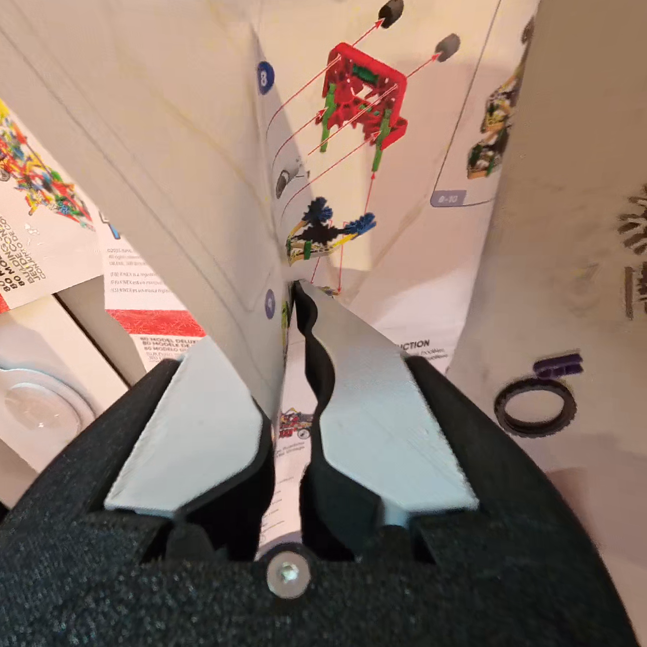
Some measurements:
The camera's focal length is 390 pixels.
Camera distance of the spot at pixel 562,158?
Depth: 6.9in.
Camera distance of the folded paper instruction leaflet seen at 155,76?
Depth: 2.9in.
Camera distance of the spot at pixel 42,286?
Depth: 9.3in.
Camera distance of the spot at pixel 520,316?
Depth: 8.6in.
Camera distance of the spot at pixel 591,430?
Depth: 10.0in.
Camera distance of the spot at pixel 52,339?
Depth: 10.2in.
